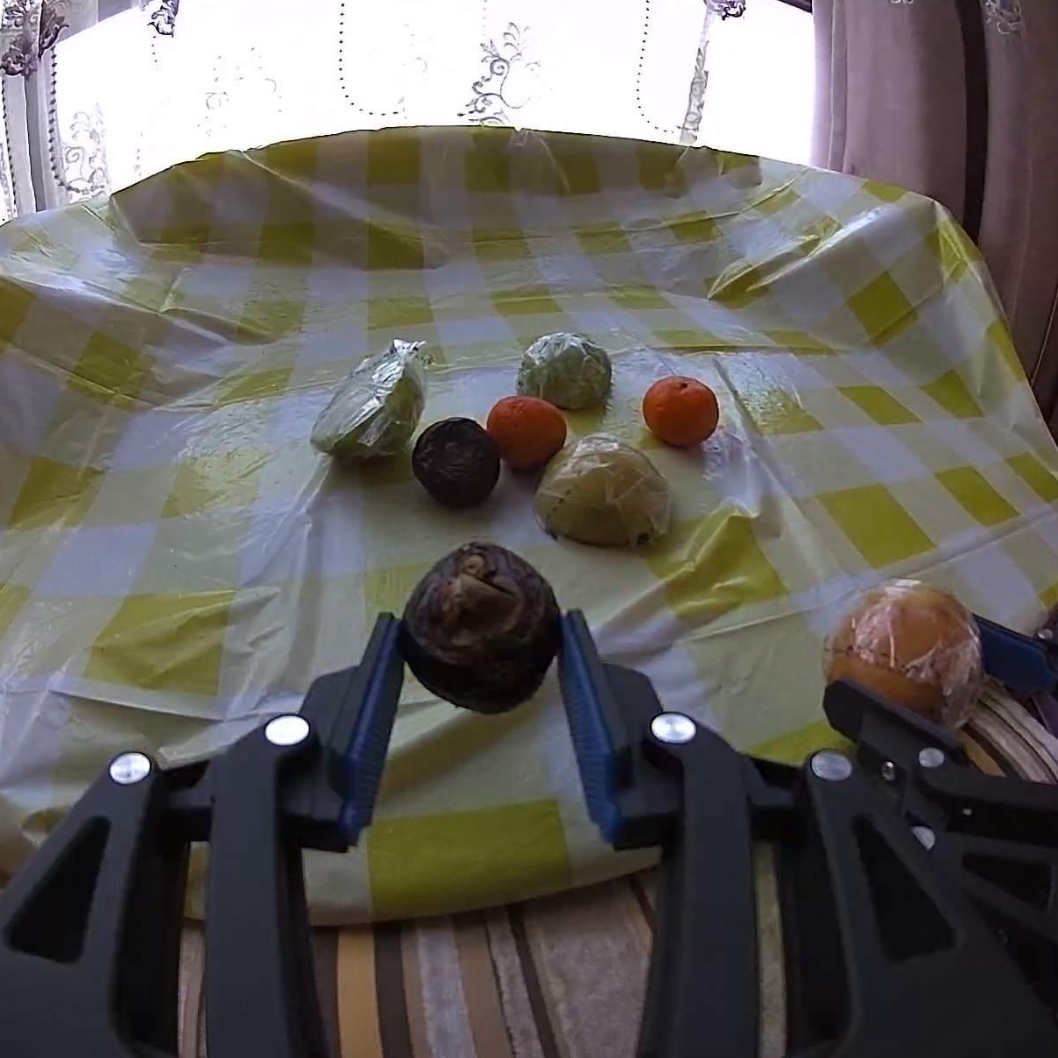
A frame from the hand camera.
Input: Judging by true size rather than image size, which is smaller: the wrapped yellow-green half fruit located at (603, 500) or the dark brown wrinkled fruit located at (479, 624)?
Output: the dark brown wrinkled fruit
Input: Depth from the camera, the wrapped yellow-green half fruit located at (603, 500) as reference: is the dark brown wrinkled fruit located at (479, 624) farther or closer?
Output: closer
